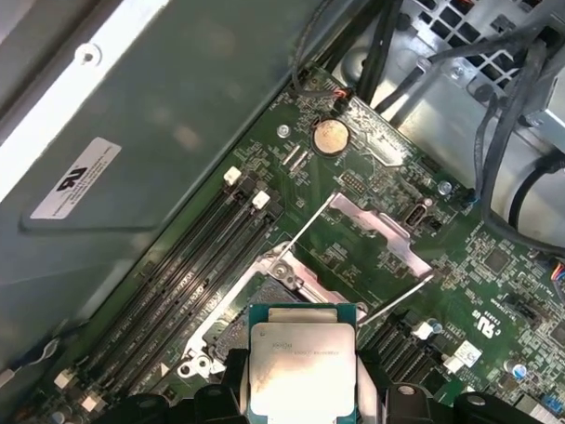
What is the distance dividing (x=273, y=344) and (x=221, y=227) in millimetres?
87

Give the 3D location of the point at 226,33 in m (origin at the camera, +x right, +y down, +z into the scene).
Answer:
(-0.018, -0.058, 0.122)

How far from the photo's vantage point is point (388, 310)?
21.6cm

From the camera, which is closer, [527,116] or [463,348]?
[527,116]

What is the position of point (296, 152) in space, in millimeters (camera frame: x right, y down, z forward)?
(9, -35, 220)

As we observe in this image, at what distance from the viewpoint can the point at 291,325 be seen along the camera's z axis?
15.1cm

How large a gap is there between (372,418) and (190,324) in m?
0.13

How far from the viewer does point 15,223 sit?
0.322ft

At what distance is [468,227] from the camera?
0.22 meters

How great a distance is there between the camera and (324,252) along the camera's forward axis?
0.22 metres

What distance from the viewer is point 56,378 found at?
19.8 cm

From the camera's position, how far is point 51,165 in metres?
0.09

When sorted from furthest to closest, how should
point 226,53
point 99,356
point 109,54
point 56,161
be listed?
point 99,356
point 226,53
point 56,161
point 109,54

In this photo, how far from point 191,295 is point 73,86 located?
6.43 inches

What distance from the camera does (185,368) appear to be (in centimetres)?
21.6

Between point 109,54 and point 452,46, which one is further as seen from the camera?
point 452,46

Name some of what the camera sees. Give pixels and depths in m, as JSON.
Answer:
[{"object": "green motherboard", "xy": [493, 263], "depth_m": 0.216}, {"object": "cpu cover", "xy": [390, 232], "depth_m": 0.217}]

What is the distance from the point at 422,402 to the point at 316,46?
190mm
